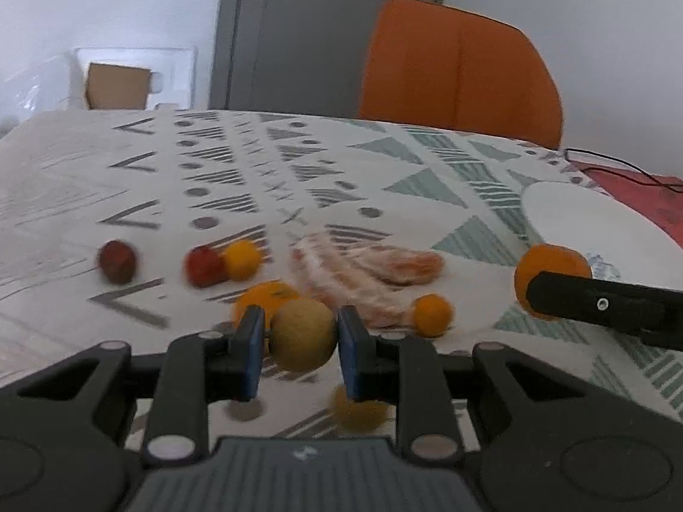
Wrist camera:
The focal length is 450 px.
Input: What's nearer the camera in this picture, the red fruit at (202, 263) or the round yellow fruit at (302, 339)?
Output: The round yellow fruit is closer to the camera.
